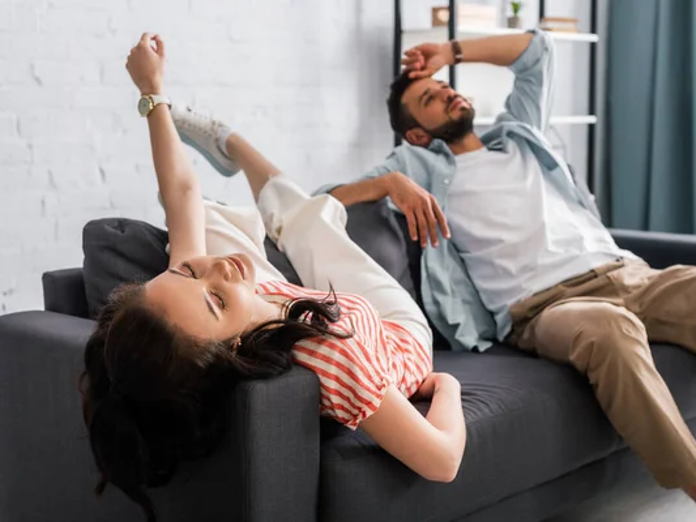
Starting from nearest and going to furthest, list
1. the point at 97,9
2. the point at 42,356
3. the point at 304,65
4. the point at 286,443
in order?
the point at 286,443 → the point at 42,356 → the point at 97,9 → the point at 304,65

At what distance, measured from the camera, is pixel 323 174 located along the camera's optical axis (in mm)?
3644

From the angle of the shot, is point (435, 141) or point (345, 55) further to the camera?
point (345, 55)

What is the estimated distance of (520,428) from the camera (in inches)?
76.6

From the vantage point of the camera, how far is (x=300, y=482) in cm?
160

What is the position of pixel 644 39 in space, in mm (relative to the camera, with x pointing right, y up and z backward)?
(1284, 959, -4531)

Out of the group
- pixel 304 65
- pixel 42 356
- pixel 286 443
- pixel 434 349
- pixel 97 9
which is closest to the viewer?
pixel 286 443

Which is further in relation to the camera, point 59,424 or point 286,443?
point 59,424

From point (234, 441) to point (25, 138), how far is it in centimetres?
158

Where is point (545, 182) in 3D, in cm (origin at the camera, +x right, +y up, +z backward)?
(52, 21, -277)

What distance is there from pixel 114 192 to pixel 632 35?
101 inches

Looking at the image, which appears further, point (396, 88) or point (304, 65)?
point (304, 65)

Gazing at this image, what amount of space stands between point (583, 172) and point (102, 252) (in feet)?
10.5

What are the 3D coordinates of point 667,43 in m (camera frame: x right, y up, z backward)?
(1.35, 0.92, -4.41)

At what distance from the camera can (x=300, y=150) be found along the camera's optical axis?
3.56m

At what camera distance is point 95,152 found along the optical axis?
3006mm

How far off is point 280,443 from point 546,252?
120 centimetres

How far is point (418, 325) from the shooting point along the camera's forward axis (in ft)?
7.07

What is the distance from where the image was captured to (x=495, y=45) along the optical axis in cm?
293

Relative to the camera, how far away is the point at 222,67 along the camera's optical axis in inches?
130

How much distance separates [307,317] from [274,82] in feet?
6.17

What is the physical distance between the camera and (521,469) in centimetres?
195

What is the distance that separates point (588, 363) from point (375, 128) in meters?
1.89
